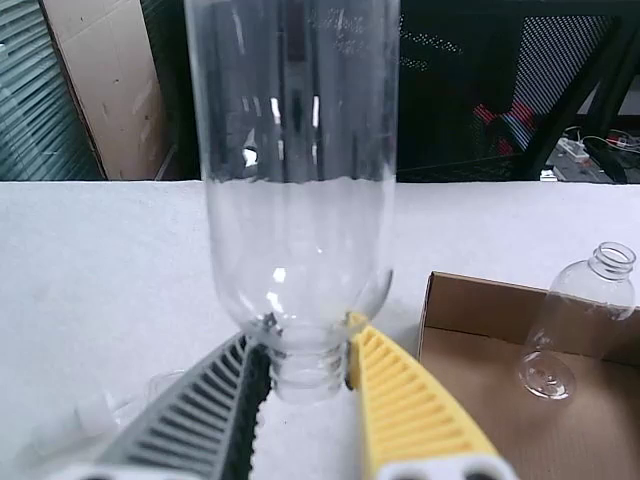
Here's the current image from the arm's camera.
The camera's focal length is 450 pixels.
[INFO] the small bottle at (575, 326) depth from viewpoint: 26.4 centimeters
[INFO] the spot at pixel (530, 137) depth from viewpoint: 70.4 centimeters
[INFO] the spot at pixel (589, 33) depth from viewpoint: 55.3 centimeters
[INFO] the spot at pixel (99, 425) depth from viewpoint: 28.7 centimeters
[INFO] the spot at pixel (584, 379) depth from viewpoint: 31.6 centimeters
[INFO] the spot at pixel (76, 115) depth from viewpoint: 115.7 centimeters
